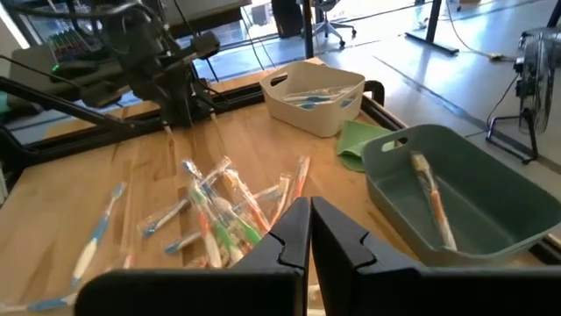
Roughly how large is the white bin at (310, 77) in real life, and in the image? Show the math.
Real span ~ 21.6 cm
Opposite edges: (261, 86), (360, 110)
Span in pixels = sqrt((360 - 261)**2 + (110 - 86)**2) = 102 px
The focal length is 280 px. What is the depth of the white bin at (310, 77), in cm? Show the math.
Distance from the camera = focal length * real span / span in pixels = 280 * 21.6 / 102 = 59.3 cm
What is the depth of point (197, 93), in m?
0.664
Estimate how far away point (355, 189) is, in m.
0.447
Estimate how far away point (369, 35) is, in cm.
332.0
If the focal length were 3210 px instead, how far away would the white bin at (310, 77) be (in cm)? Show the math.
Distance from the camera = focal length * real span / span in pixels = 3210 * 21.6 / 102 = 679.8 cm
